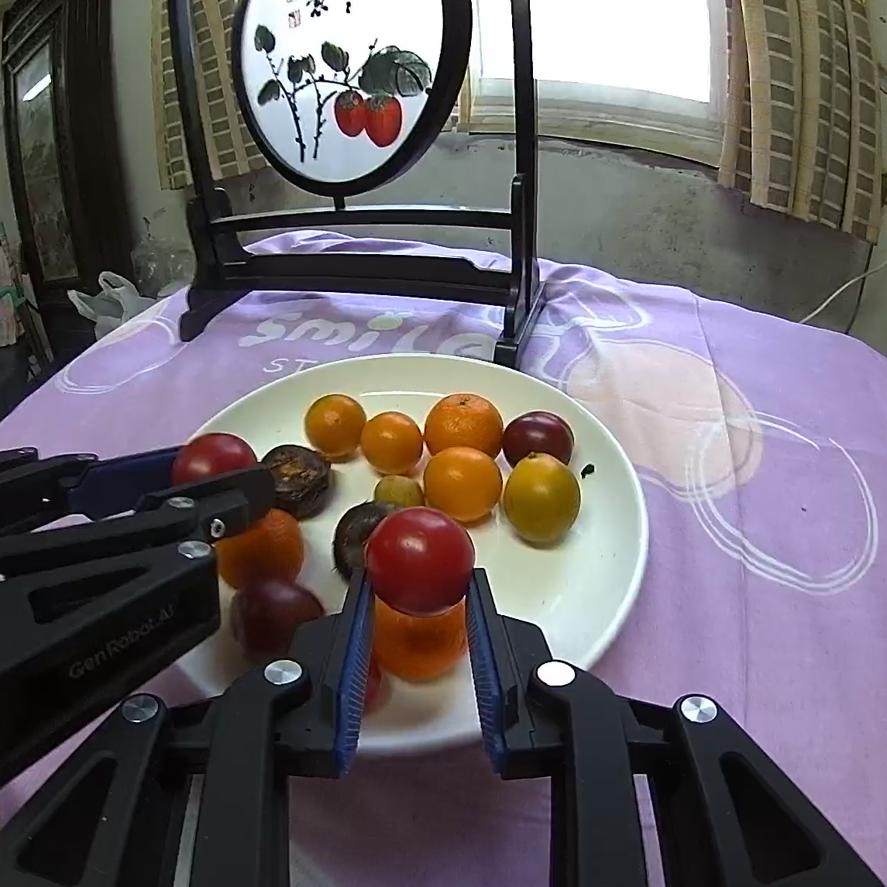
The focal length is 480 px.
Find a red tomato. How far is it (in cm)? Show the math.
Location: (419, 555)
Edge pixels: (419, 507), (419, 616)
Apparent span = 616 − 507 = 109 px
Actual span ≈ 2.7 cm
Distance = focal length × actual span / apparent span = 480 × 2.7 / 109 = 11.9 cm
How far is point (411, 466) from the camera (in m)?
0.265
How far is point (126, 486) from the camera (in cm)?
13.6
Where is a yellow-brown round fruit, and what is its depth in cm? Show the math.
Location: (540, 503)
Edge pixels: (520, 535), (562, 464)
Apparent span = √((562 − 520)² + (535 − 464)²) = 82 px
Actual span ≈ 3.9 cm
Distance = focal length × actual span / apparent span = 480 × 3.9 / 82 = 22.8 cm
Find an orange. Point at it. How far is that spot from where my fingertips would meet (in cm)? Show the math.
Where the fingertips would meet: at (423, 594), depth ≈ 12.9 cm
Orange: at (462, 482), depth ≈ 22.7 cm
Forward = object depth − fingertip depth = 22.7 − 12.9 = 9.8 cm
Right of the fingertips ≈ 1.9 cm
Down from the fingertips ≈ -2.7 cm
Total distance = √(forward² + right² + down²) = √(9.8² + 1.9² + (-2.7)²) = 10.3 cm
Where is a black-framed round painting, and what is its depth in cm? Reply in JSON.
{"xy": [307, 62], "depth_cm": 29.8}
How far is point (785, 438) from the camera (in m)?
0.263
